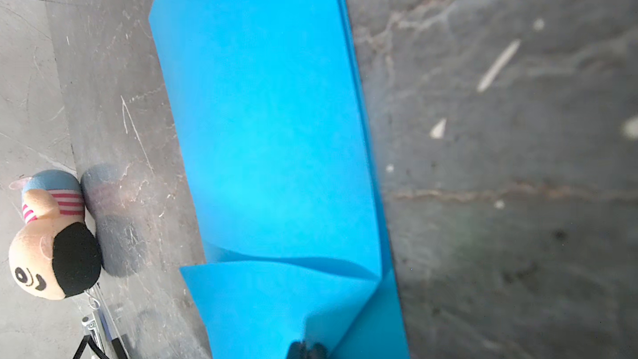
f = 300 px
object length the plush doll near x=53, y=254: 162 mm
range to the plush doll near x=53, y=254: 385 mm
